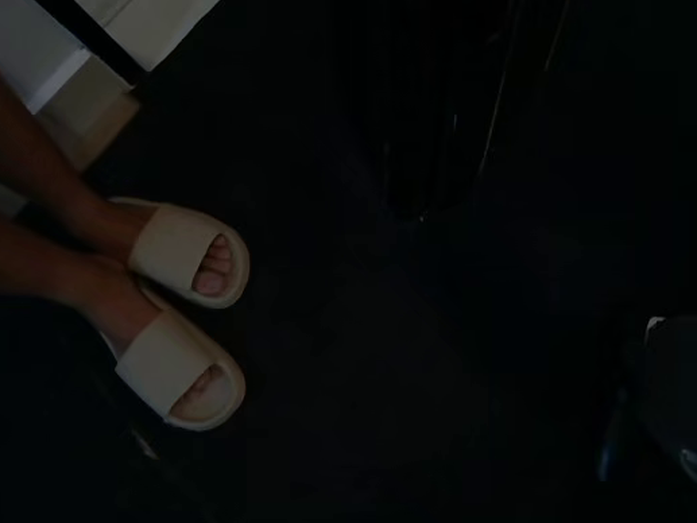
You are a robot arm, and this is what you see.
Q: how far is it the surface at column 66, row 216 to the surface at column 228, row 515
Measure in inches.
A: 14.6 in
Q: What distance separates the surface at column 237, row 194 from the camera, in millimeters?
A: 672 mm
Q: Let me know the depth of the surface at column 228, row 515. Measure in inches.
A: 22.2 in
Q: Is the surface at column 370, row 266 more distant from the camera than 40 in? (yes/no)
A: No
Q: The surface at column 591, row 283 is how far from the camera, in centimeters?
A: 54.3 cm
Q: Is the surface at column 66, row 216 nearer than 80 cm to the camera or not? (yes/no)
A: Yes
